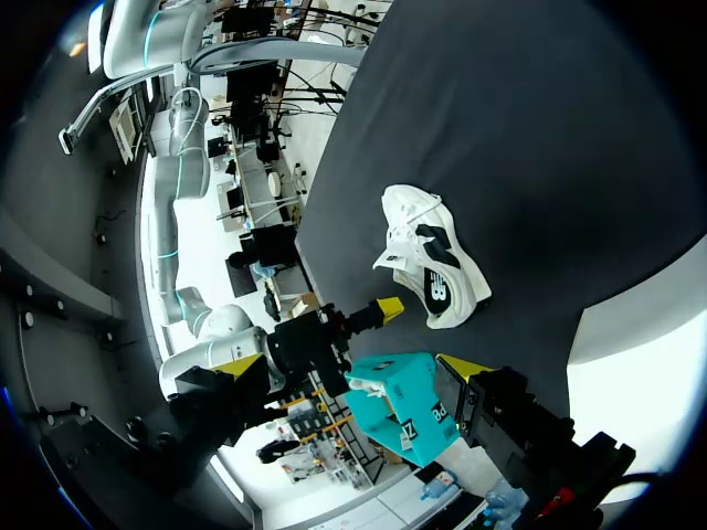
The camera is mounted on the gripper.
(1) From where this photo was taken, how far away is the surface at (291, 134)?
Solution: 283.7 centimetres
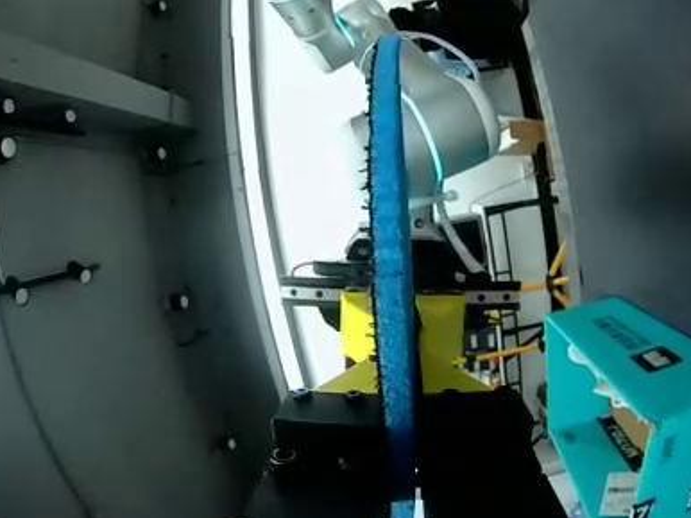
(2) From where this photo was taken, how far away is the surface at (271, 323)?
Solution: 329.6 centimetres
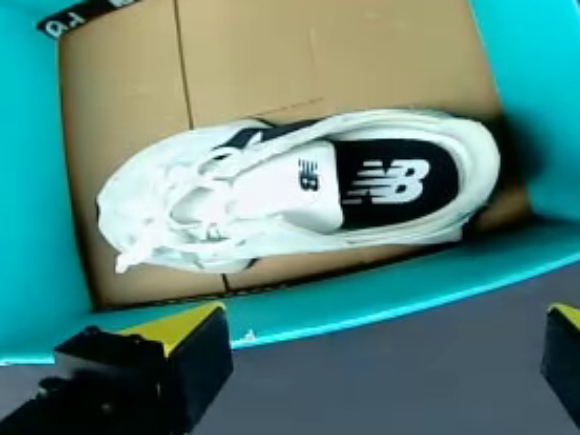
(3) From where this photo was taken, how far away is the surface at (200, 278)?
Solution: 36.2 centimetres
